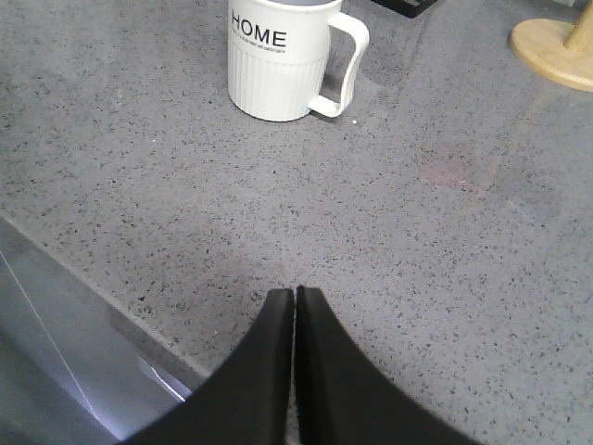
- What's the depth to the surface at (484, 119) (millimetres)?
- Approx. 412 millimetres
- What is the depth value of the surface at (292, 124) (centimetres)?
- Approx. 36.8 centimetres
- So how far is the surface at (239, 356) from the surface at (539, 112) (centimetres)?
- Approx. 44.1 centimetres
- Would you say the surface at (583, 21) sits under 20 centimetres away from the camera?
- No
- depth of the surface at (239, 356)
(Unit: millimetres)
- Approx. 82 millimetres
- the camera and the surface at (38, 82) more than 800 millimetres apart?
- No
